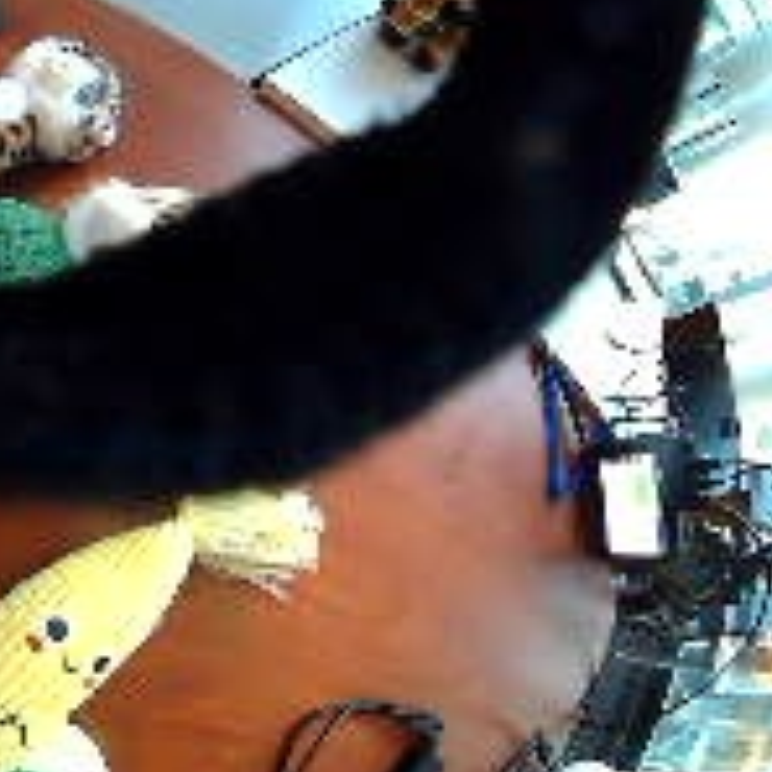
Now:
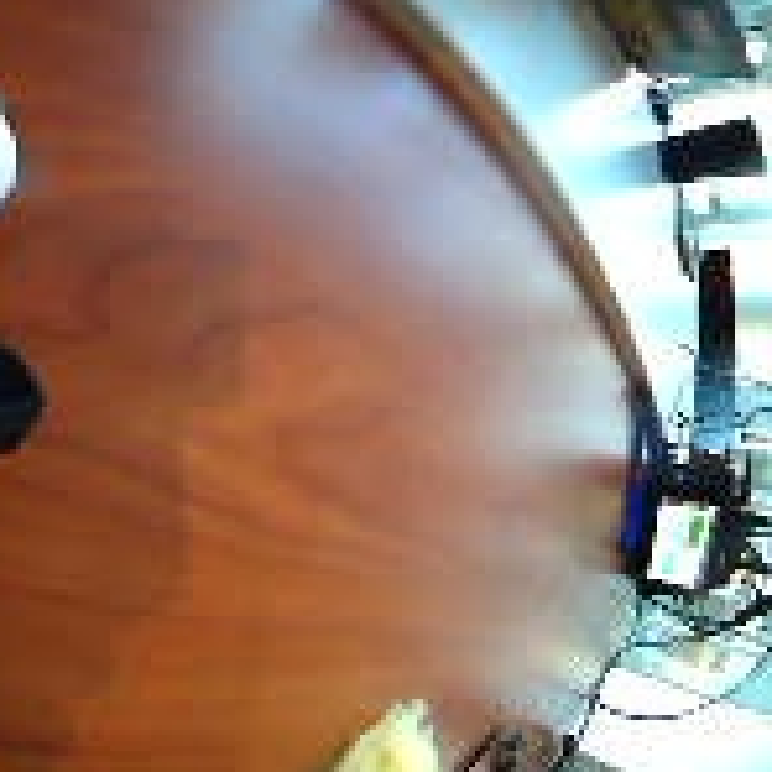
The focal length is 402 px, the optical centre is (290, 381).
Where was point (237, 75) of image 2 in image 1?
[199, 127]
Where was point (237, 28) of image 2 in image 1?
[201, 110]
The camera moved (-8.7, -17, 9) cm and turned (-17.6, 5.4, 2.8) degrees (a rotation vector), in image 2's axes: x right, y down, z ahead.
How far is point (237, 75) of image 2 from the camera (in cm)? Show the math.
In image 1: (199, 127)
Lens distortion: too large to triangulate
Estimated depth ≈ 10.3 cm
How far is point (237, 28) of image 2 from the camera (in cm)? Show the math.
In image 1: (201, 110)
Lens distortion: too large to triangulate
Estimated depth ≈ 10.0 cm
